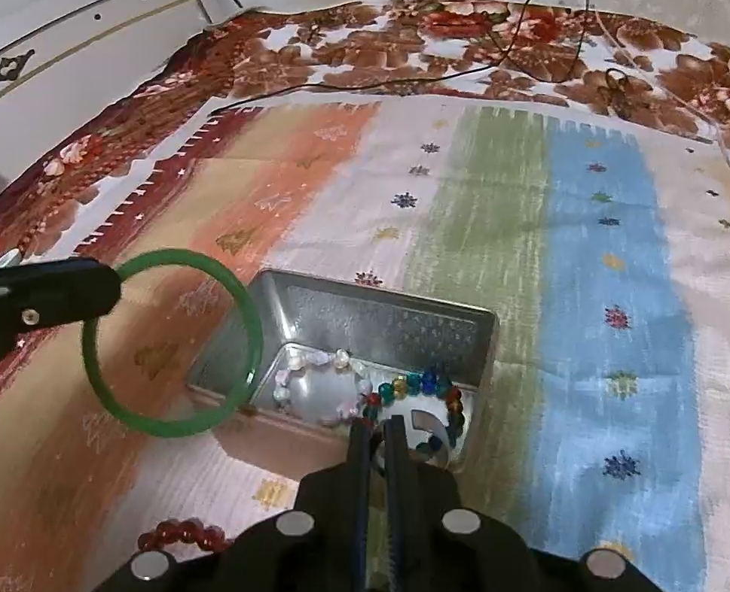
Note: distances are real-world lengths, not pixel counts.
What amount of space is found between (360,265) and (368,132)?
24.8 centimetres

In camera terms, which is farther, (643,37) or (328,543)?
(643,37)

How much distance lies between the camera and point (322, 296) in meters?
0.273

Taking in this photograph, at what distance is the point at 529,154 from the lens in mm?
470

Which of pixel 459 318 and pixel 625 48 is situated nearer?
pixel 459 318

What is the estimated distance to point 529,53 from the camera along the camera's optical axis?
2.269 feet

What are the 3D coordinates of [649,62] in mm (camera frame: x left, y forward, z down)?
(-495, 629, -424)

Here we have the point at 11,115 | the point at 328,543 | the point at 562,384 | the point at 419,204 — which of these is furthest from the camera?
the point at 11,115

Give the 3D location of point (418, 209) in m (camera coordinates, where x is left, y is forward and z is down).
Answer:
(-0.048, 0.415, -0.079)

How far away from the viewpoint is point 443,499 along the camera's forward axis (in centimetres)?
8.6

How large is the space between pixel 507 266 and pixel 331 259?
0.141 metres

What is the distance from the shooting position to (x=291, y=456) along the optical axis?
0.713ft

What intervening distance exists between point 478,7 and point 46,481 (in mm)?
1019

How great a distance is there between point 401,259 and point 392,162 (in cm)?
16.0

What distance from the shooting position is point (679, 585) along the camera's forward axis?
155mm

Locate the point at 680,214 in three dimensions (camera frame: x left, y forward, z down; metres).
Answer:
(-0.311, 0.376, -0.085)

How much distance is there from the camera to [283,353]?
0.302m

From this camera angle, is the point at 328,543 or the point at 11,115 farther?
the point at 11,115

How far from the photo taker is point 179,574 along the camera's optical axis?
62 millimetres

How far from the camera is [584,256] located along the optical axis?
1.129 ft

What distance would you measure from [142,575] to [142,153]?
0.658 m

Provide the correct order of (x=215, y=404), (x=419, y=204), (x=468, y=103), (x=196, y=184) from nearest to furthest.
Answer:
(x=215, y=404) < (x=419, y=204) < (x=196, y=184) < (x=468, y=103)

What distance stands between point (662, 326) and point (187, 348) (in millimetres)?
348
